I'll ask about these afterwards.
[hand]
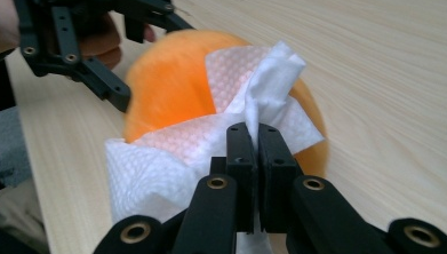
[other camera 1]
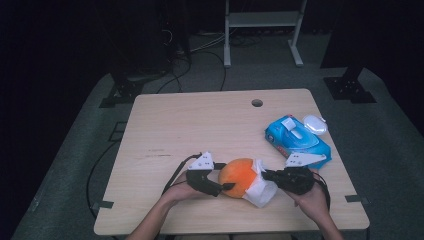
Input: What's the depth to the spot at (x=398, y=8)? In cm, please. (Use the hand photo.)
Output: 30.9 centimeters
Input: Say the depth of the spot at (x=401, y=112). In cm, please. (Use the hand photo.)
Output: 21.0 centimeters
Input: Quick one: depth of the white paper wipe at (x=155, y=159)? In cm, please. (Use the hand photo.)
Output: 9.9 centimeters
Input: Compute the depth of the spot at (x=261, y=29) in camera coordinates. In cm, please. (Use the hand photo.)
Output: 32.8 centimeters
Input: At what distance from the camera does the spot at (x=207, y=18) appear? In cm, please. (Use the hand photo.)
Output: 36.9 centimeters
